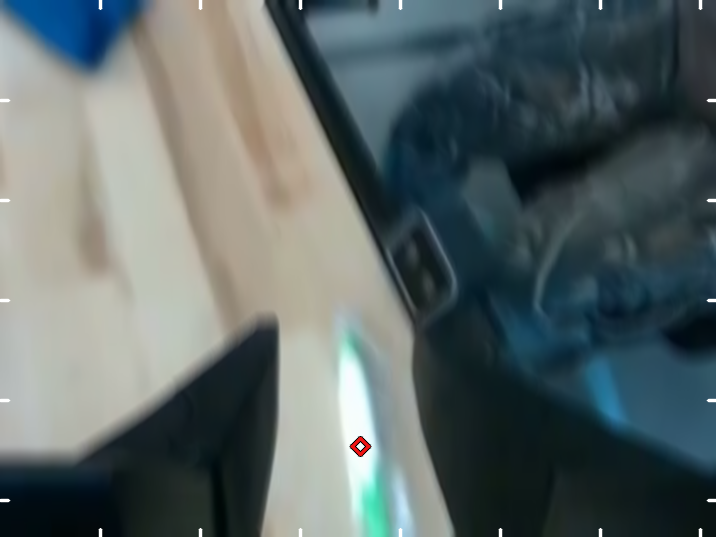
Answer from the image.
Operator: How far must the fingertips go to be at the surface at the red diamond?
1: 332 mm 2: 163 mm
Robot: 2
